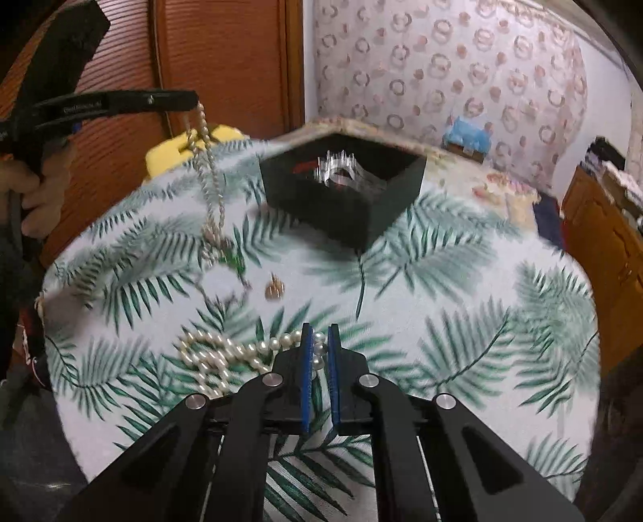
measured depth of the spot at 484,163 (cm): 153.0
the spot at 146,244 camera range (cm): 23.4
the spot at 108,298 depth (cm): 18.3
